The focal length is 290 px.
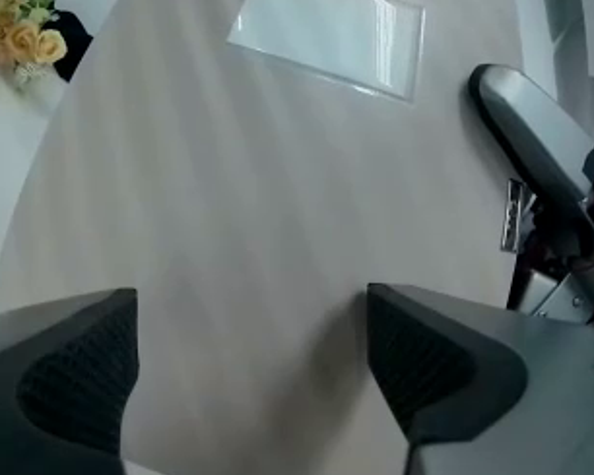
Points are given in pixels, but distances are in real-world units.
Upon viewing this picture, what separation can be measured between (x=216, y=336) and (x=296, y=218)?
0.050 m

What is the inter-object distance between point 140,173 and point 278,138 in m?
0.052

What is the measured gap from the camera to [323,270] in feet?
0.344

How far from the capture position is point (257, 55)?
95 millimetres

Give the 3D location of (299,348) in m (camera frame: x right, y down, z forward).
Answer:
(0.001, 0.039, 0.107)

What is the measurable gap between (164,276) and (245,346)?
1.48 inches

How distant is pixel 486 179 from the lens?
12.6cm

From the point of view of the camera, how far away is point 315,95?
0.100 m

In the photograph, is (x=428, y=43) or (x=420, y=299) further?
(x=428, y=43)

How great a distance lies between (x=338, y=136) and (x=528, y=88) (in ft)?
0.333

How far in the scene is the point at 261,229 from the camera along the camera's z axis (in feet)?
0.331

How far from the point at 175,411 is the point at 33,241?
8.5 cm

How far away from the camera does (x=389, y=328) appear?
9.1cm

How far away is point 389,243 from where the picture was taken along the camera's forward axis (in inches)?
4.20

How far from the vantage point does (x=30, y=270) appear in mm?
95

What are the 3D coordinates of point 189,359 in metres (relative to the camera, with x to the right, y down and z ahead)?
(-0.037, 0.045, 0.103)

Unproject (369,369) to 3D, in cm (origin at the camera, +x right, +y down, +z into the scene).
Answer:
(2.6, 4.8, 10.7)

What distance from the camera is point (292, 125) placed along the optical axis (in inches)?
3.91

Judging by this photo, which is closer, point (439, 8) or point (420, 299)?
point (420, 299)

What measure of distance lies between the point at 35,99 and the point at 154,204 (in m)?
0.373
